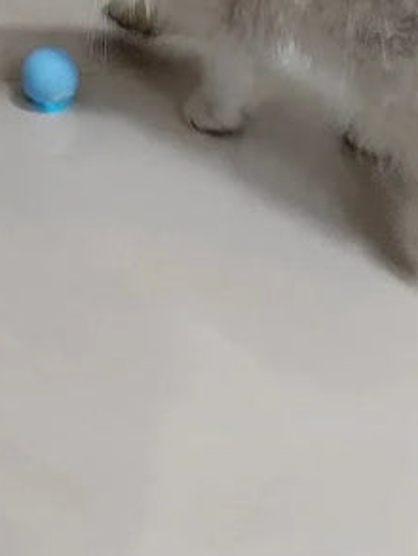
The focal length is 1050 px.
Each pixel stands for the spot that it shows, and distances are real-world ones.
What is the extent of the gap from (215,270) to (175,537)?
300mm

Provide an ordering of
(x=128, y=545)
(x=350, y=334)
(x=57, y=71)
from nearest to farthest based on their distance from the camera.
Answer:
(x=128, y=545) → (x=350, y=334) → (x=57, y=71)

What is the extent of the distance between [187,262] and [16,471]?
0.95 feet

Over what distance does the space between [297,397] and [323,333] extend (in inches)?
3.3

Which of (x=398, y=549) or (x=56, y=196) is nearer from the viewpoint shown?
(x=398, y=549)

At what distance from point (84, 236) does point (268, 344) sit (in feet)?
0.71

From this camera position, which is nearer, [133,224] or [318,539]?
[318,539]

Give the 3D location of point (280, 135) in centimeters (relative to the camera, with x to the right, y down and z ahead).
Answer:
(8, -16, 120)

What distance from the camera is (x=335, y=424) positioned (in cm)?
91

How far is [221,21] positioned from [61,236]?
10.9 inches

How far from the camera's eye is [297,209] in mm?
1106

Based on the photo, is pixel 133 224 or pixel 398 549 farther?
pixel 133 224

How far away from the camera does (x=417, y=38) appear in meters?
0.90

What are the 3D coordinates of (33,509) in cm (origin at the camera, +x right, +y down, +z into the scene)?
(-14, 18, 81)

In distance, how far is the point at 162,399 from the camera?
0.90 m

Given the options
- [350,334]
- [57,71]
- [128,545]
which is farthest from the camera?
[57,71]

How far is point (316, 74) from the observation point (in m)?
1.11

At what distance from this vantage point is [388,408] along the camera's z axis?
0.93 metres

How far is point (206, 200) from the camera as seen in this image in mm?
1103

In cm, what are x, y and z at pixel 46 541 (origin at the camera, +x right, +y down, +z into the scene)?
(-12, 20, 80)

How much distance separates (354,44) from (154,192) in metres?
0.27

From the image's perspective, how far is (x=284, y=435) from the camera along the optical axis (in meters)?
0.89

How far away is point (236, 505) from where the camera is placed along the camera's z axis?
839mm
